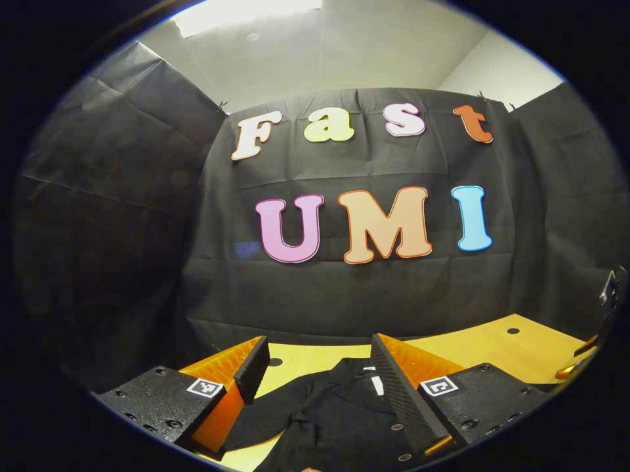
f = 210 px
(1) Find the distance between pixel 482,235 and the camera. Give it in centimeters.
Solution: I'd say 61.5 cm.
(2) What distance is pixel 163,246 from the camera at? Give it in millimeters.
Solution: About 692 mm from the camera.
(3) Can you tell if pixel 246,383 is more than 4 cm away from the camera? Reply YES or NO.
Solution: YES
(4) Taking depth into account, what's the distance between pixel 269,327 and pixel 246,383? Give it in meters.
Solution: Looks like 0.827 m.
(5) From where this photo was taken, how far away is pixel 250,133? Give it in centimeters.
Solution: About 94.3 cm from the camera.
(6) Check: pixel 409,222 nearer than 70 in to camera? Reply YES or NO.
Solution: YES
